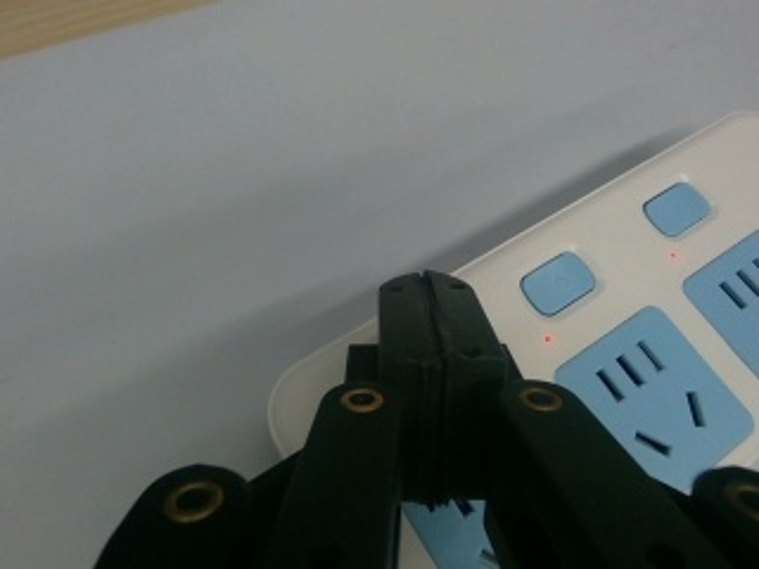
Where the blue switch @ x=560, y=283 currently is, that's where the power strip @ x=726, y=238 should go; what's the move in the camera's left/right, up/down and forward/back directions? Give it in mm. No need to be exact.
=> left: 46 mm, down: 12 mm and back: 9 mm
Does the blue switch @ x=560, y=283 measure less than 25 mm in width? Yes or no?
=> yes
